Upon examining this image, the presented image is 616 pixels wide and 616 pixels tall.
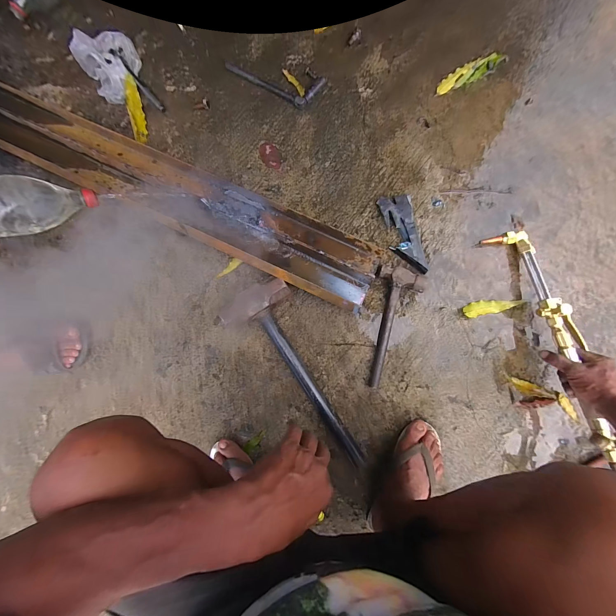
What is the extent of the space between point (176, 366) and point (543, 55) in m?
1.086

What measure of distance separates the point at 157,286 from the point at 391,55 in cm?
77.3

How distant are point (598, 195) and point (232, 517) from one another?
0.882m

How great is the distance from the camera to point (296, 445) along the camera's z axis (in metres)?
0.296

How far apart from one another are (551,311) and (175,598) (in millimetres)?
715

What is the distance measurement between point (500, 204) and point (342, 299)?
42.5 cm

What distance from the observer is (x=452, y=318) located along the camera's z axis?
1.929 feet

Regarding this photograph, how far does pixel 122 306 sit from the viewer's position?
63.6 cm

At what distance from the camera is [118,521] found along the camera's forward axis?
220mm

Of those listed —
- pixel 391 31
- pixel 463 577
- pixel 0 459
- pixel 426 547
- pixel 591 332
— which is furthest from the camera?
pixel 0 459

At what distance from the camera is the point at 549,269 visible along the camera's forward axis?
578mm

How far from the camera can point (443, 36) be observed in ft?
2.026

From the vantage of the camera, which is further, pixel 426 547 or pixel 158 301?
pixel 158 301

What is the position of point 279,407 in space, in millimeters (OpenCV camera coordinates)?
(-64, 221, 595)

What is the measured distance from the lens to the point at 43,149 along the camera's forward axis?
60.4 centimetres

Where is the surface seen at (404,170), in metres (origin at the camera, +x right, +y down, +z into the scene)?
(0.222, -0.316, 0.615)

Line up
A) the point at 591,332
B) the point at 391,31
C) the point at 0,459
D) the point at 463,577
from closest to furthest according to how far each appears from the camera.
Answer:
the point at 463,577 → the point at 591,332 → the point at 391,31 → the point at 0,459

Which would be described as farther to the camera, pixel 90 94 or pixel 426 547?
pixel 90 94

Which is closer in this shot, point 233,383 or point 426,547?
point 426,547

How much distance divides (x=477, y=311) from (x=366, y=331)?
239 mm

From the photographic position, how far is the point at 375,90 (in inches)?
24.57

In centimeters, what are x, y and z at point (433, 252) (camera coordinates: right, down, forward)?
(28.2, -12.6, 60.2)

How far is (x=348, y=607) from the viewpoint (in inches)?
9.12
